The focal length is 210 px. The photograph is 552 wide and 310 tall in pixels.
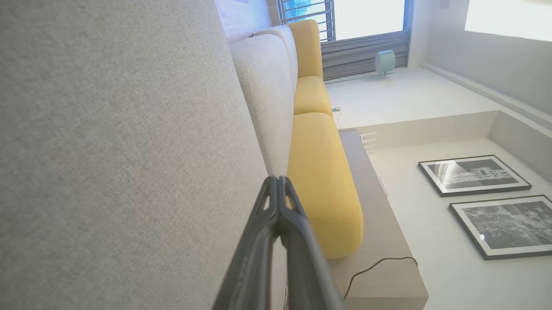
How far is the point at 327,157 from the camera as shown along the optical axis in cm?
115.4

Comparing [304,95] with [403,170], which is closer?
[403,170]

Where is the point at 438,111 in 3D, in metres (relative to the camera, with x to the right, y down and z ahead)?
(1.552, -0.504, 1.966)

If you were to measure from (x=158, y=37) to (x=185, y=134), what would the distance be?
0.090m

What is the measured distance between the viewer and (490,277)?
0.995m

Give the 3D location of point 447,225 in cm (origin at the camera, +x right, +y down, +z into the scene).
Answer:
(107.6, 38.4, 128.4)

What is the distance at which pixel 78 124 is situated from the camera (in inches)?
4.66

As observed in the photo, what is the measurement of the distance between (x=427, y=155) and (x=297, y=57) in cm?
185.6

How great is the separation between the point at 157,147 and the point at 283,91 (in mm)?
895

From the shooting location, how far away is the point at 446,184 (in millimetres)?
1520

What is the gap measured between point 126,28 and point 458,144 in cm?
256.4

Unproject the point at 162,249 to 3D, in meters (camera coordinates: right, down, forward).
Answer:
(-0.094, 0.070, 0.171)

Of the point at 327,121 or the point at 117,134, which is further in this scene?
the point at 327,121

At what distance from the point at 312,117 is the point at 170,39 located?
1.514 m

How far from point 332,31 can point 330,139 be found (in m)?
2.956

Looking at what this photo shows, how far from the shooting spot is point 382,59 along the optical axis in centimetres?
291.6

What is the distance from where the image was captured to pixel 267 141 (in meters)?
0.708

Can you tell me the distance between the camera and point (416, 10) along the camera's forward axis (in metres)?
2.952

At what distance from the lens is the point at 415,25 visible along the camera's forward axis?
3.053 m

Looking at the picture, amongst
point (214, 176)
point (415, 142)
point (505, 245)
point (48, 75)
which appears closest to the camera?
point (48, 75)

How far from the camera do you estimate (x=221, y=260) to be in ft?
0.832

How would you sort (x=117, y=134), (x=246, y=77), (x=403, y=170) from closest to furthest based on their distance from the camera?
(x=117, y=134), (x=246, y=77), (x=403, y=170)

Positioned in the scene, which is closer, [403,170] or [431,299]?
[431,299]
